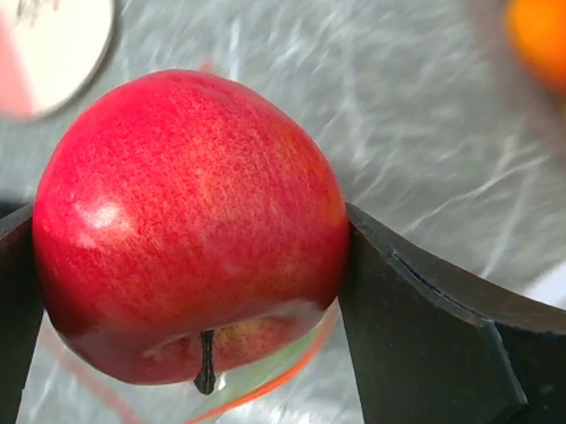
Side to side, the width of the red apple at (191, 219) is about 7.3 cm.
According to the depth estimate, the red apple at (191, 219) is 10.4 cm from the camera.
